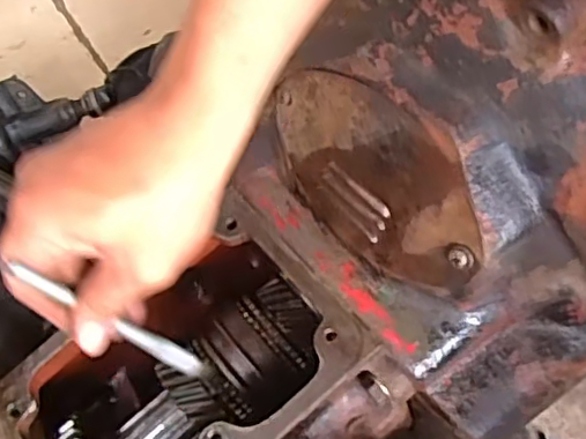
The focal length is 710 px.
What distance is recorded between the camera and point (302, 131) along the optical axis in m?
0.421

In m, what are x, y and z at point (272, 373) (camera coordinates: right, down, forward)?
(-0.013, 0.097, 0.447)

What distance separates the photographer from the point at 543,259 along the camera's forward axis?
1.229ft

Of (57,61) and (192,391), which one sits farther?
(57,61)

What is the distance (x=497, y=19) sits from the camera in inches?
13.38

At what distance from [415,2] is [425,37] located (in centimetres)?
1.9

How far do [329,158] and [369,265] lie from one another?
2.59 inches

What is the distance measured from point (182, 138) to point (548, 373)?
24.5 cm

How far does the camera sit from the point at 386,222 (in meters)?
0.396

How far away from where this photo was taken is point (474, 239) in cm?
35.6

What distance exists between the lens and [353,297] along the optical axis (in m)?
0.413

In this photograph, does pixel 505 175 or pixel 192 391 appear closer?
pixel 505 175

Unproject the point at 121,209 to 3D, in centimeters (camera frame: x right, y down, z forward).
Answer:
(-7.7, -0.4, 31.3)

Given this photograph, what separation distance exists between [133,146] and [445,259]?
0.556ft

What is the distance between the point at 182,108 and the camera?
1.038ft

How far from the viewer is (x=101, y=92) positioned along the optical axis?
669mm

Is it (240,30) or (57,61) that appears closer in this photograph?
(240,30)

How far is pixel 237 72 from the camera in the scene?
31.3 centimetres

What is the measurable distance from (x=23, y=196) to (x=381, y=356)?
0.212 m

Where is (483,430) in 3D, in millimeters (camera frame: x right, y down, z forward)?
(107, 118, 403)

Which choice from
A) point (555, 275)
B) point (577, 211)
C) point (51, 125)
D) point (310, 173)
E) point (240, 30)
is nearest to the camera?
point (240, 30)

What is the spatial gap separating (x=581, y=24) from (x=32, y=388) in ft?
1.170

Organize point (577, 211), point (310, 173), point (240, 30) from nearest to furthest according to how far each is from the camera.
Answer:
point (240, 30), point (577, 211), point (310, 173)
